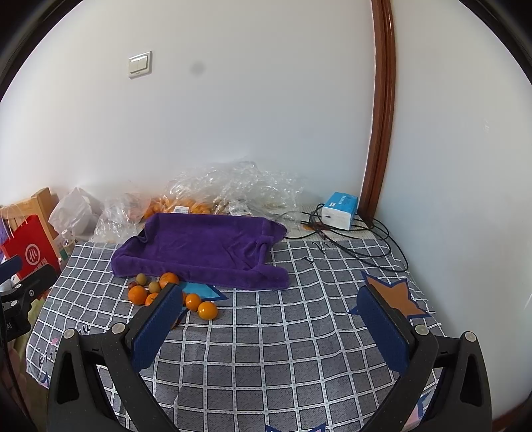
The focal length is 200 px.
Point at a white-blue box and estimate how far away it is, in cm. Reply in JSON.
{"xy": [338, 210], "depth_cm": 55.6}
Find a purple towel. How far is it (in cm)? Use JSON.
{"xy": [222, 251], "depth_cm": 46.6}
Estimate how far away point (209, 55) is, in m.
0.438
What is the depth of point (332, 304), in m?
0.342
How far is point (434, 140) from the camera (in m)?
0.356
